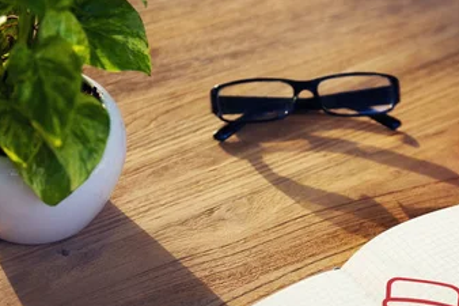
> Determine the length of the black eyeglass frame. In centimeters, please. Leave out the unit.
13.6
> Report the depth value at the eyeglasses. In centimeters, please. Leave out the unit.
103.1
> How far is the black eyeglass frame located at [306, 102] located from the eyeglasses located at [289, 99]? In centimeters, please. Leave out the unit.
1.2
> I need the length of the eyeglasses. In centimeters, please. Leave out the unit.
13.5
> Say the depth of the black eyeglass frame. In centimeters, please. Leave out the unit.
103.5
